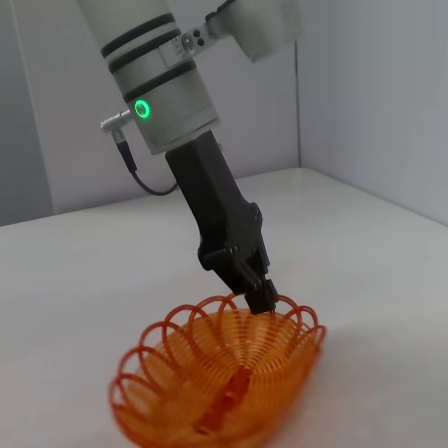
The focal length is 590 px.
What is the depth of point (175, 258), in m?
0.663
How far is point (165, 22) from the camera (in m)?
0.364
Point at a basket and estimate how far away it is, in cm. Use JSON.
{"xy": [225, 374], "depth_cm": 43.3}
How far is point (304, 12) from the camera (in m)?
0.851
